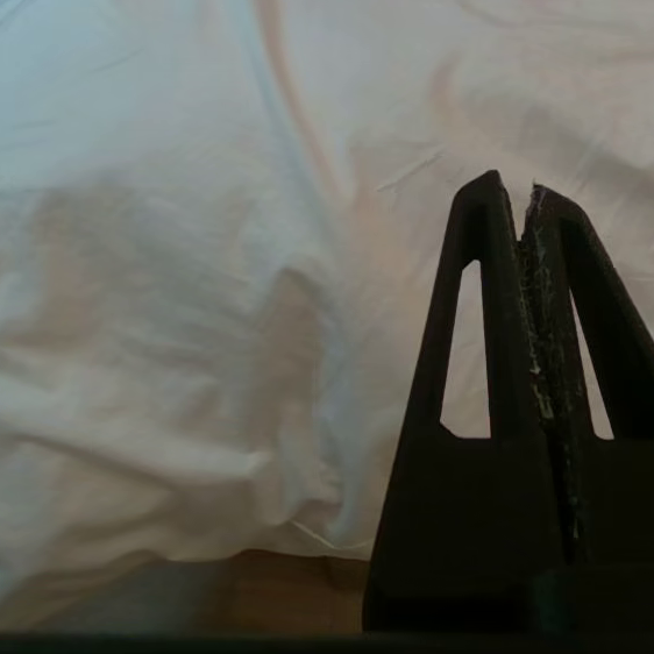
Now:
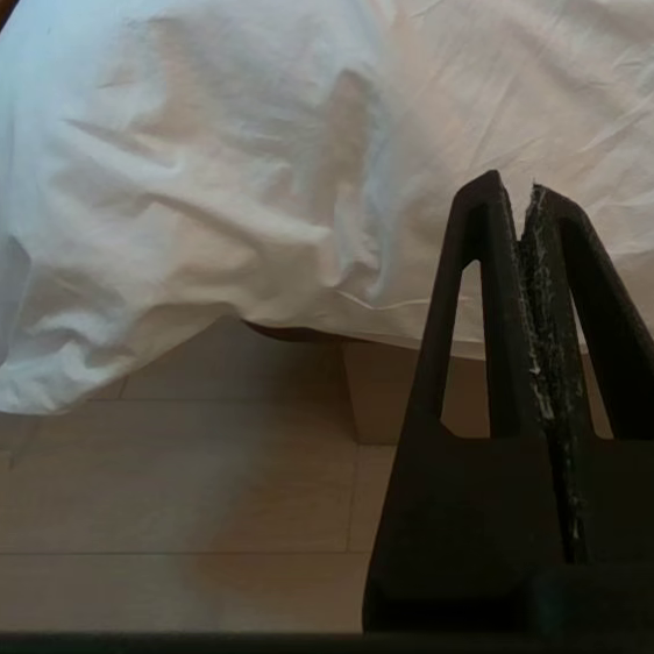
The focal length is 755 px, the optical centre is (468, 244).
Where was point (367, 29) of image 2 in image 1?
[316, 210]
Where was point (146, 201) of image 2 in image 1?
[15, 442]
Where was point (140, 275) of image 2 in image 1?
[8, 539]
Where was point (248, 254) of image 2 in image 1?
[161, 495]
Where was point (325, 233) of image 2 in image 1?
[265, 461]
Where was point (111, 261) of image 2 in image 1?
out of view
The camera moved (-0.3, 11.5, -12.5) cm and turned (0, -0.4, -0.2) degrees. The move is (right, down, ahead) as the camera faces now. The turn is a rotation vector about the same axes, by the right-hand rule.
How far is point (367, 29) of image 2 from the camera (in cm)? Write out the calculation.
In image 1: (316, 210)
Lens distortion: small
Corrected for the turn = (316, 210) rotated by (0, 0.4, 0.2) degrees = (322, 210)
Shift in y = 210 - 29 = 181 px
Pixels from centre = 210 - 244 = -34 px
Depth = (focal length * move down - pixels from centre * move ahead) / shift = (755 * 11.5 - (-34) * (-12.5)) / 181 = (8682.5 - 425) / 181 = 8257.5 / 181 = 45.6 cm
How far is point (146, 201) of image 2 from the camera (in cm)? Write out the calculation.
In image 1: (15, 442)
Lens distortion: small
Corrected for the turn = (15, 442) rotated by (0, 0.4, 0.2) degrees = (21, 440)
Shift in y = 440 - 201 = 239 px
Pixels from centre = 440 - 244 = 196 px
Depth = (focal length * move down - pixels from centre * move ahead) / shift = (755 * 11.5 - 196 * (-12.5)) / 239 = (8682.5 - (-2450)) / 239 = 11132.5 / 239 = 46.6 cm
